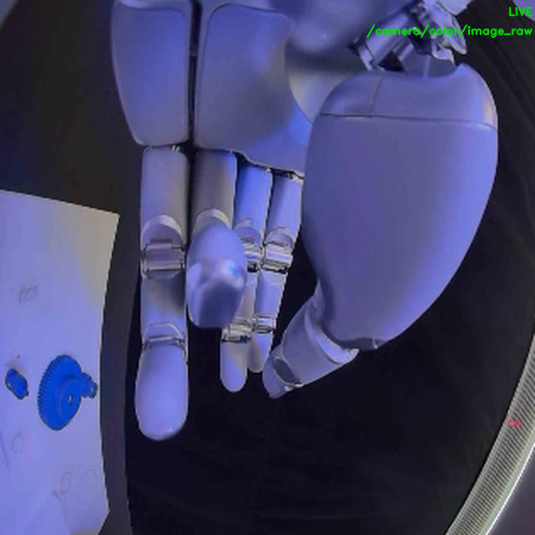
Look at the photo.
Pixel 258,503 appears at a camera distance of 0.557 m.
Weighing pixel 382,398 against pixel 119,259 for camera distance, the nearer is pixel 119,259.
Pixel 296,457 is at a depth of 0.562 m.
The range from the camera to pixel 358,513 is 0.610 m.
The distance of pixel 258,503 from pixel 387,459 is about 0.455 m.
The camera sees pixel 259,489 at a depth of 0.556 m.
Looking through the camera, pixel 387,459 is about 0.602 m away.
